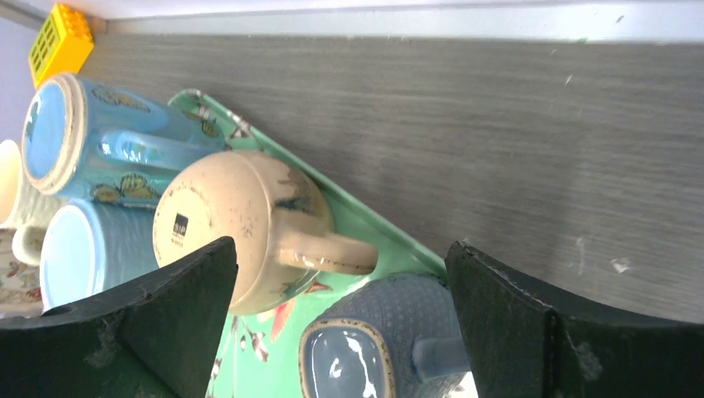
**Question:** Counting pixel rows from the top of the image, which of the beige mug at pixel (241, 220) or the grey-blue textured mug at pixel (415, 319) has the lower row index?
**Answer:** The beige mug

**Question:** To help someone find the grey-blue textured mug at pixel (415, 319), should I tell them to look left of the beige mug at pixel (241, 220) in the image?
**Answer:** No

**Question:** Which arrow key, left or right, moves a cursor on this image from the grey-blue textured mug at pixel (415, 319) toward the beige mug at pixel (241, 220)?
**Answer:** Left

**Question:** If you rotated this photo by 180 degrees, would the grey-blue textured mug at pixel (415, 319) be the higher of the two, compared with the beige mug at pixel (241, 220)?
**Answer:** Yes

